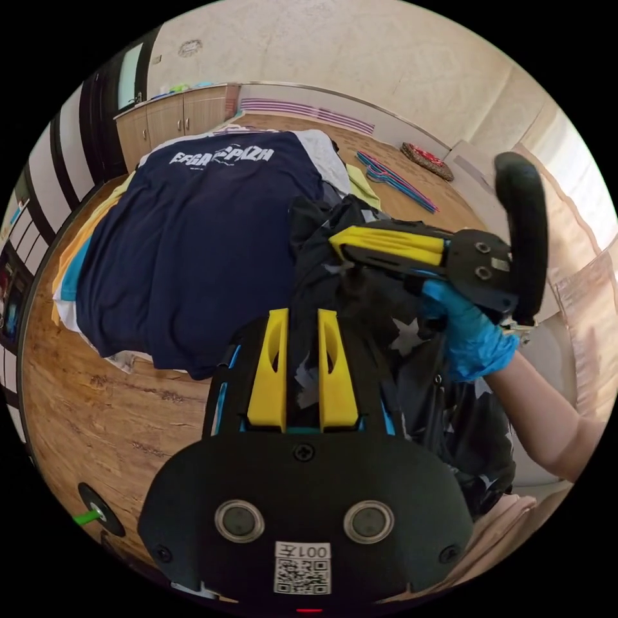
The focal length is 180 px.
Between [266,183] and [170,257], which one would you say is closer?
[170,257]

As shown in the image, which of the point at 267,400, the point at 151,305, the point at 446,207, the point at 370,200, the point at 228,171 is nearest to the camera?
the point at 267,400

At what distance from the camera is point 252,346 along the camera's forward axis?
9.0cm

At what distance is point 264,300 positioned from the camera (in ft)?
0.730

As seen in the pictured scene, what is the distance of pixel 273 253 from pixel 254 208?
0.090 metres

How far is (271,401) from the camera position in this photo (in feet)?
0.218

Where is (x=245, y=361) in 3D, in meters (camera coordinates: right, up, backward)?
(-0.032, -0.023, -0.082)

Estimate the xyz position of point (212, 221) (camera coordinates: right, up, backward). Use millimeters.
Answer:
(-142, 131, -218)

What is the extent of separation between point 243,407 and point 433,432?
11.10 inches

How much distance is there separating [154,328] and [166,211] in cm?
19.1

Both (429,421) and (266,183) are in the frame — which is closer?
(429,421)

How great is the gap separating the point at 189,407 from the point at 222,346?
62.6 cm

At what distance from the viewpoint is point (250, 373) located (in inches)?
3.01

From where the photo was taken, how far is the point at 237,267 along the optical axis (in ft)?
0.723

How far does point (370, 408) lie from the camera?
0.211 feet

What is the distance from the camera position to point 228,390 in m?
0.069

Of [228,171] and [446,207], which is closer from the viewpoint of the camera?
[228,171]

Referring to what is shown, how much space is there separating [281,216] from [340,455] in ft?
0.974

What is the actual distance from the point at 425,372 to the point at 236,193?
41.3 cm

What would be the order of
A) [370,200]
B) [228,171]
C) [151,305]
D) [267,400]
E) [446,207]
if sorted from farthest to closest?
[446,207] > [370,200] > [228,171] > [151,305] > [267,400]

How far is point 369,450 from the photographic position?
0.046 m

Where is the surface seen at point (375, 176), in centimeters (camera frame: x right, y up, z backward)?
(23.8, 50.7, -53.7)

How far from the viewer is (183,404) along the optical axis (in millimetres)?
570
